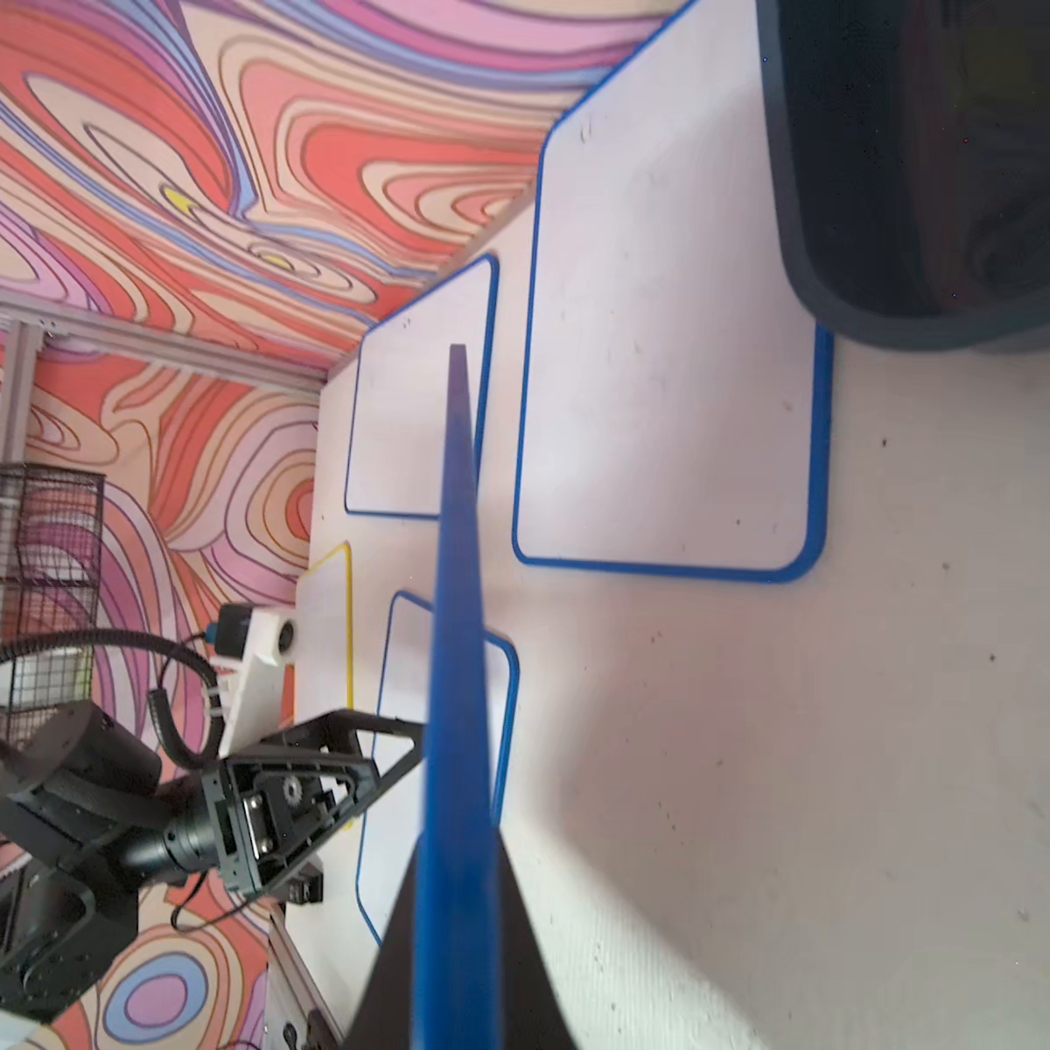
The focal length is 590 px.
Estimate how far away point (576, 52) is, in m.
0.378
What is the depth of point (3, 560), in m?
0.697
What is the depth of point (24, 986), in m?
0.341
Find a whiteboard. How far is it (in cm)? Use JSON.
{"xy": [396, 446], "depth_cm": 62.0}
